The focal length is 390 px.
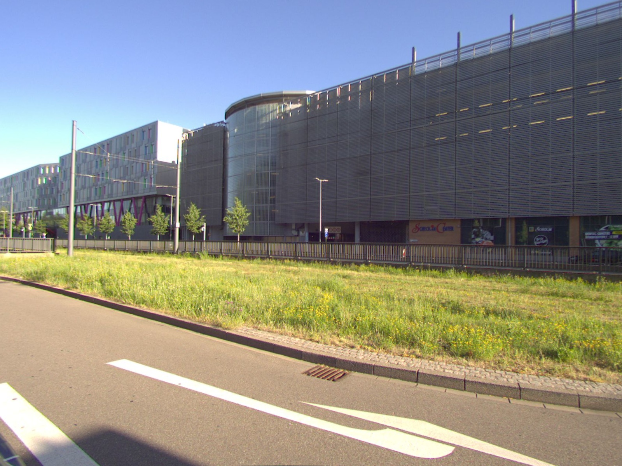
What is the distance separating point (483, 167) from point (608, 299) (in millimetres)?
34391

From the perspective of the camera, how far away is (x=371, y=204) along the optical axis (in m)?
51.0

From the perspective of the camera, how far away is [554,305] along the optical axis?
33.5 ft

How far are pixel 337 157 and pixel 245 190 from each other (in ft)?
58.9

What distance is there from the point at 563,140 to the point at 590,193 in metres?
5.40

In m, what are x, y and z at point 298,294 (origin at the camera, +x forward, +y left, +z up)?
(9.71, 0.31, -1.51)

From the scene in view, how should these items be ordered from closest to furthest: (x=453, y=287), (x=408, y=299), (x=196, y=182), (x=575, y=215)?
(x=408, y=299) < (x=453, y=287) < (x=575, y=215) < (x=196, y=182)

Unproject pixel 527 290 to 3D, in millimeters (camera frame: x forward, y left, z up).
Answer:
(13194, -7073, -1841)

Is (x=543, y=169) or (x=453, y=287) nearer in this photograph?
(x=453, y=287)

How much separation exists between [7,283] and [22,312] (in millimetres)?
6266

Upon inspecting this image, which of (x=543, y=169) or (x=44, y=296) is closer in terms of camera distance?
(x=44, y=296)

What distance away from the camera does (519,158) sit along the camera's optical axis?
4070cm

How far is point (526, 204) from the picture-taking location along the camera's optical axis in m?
40.1

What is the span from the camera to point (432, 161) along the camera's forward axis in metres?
46.7

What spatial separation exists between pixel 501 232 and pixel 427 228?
7879 mm

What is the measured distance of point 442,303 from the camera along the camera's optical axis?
9425 mm

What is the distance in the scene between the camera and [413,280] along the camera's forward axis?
52.4 feet

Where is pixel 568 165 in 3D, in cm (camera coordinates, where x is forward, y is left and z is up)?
(3822, -2420, 619)

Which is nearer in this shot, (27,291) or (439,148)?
(27,291)

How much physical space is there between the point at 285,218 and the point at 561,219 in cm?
3508

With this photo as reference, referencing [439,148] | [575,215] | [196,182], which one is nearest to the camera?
[575,215]

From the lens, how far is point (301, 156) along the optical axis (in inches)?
2304

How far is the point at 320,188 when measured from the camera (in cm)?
5612
